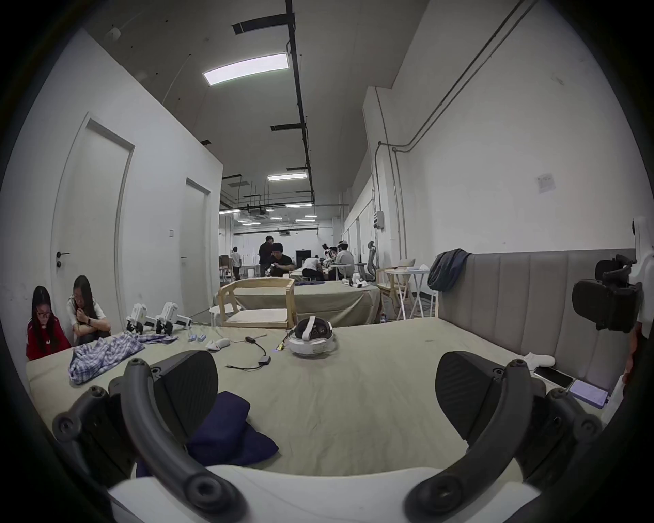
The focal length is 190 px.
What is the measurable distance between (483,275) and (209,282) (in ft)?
13.027

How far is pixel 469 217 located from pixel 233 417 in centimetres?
301.8

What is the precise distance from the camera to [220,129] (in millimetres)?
4554

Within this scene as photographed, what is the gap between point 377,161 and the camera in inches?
161.38

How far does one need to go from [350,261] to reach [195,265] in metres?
3.381

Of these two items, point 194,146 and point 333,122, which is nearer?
point 194,146

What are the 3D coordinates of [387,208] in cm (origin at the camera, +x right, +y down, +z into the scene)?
(127.3, -113.0, 385.7)

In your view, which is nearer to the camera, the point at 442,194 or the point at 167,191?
the point at 167,191

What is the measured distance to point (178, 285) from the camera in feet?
7.677

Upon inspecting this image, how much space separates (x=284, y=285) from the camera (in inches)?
66.42

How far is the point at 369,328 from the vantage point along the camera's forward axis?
3.323 feet

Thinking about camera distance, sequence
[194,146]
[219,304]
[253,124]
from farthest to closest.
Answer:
1. [253,124]
2. [194,146]
3. [219,304]

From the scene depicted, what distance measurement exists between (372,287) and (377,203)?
2774 mm

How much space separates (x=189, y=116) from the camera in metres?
3.561

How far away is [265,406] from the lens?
1.328 feet

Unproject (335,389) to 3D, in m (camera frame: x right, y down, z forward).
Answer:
(0.023, 0.372, 0.488)

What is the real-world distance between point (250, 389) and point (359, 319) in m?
1.789

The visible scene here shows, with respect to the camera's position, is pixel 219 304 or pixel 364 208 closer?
pixel 219 304

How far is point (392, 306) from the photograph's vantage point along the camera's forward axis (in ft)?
8.022

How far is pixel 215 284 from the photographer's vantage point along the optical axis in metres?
3.526

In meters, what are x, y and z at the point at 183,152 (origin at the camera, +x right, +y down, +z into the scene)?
(-2.298, -1.764, 2.216)

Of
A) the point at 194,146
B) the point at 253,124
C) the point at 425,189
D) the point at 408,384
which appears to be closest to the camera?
the point at 408,384

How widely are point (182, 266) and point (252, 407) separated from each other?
300.5 centimetres
